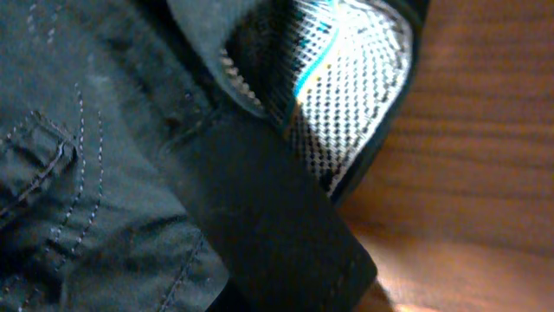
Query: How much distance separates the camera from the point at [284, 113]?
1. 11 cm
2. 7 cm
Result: 1.
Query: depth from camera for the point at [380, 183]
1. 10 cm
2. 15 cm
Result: 1.
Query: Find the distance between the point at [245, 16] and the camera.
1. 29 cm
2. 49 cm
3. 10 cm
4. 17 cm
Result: 3.
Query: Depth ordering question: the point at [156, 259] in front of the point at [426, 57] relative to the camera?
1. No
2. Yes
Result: 1.
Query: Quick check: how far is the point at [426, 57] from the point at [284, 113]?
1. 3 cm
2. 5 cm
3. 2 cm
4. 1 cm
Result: 2.
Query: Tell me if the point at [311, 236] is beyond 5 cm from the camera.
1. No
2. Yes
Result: 2.
